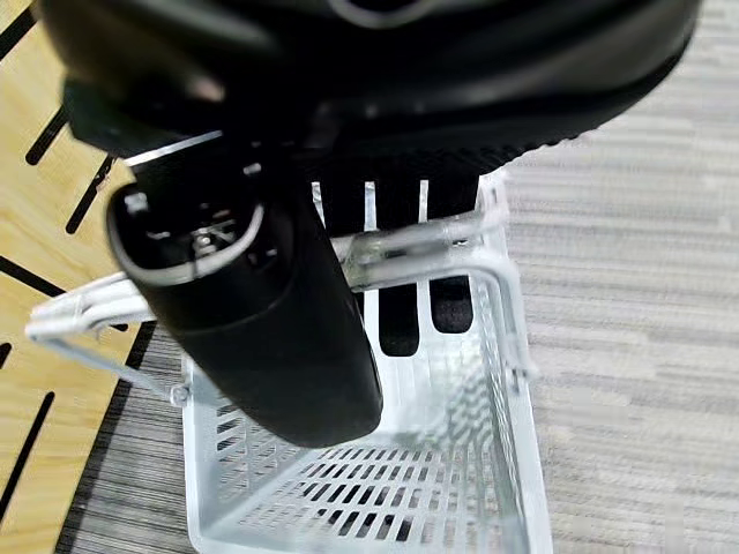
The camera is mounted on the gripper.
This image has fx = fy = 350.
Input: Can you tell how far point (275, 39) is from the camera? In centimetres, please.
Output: approximately 4.3 centimetres
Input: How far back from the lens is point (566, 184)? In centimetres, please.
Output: approximately 77.5 centimetres
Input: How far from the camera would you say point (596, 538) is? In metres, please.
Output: approximately 0.494 metres
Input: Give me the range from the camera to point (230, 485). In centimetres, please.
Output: approximately 28.7 centimetres
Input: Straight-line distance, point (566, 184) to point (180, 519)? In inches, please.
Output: approximately 38.9 inches
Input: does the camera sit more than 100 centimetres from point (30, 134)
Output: nope
